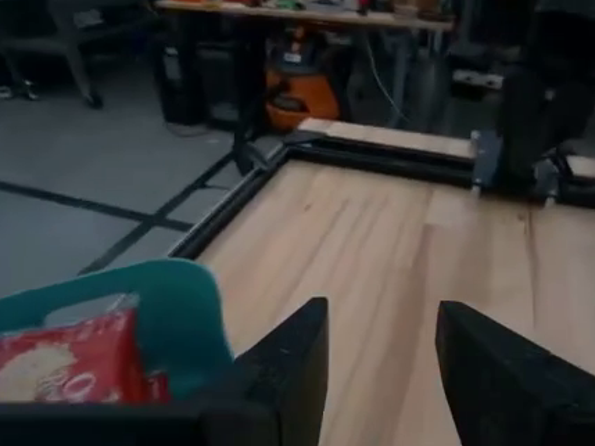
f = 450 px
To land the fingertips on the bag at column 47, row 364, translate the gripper 0.186 m to the left, 0.100 m down and 0.123 m forward.
